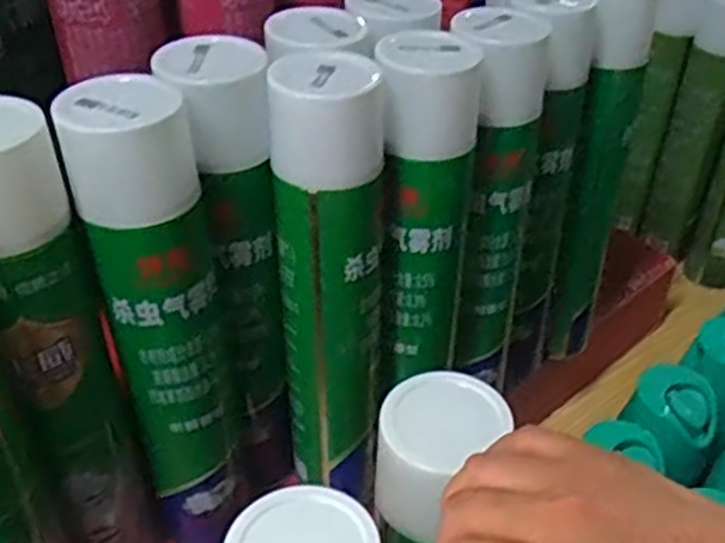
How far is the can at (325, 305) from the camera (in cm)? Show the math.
Edge pixels: (325, 52), (325, 484)
Real size: about 28.7 cm
Apparent size = 484 - 52 = 432 px
Focal length: about 820 px
Distance from the camera = focal length * real size / apparent size = 820 * 28.7 / 432 = 54.5 cm
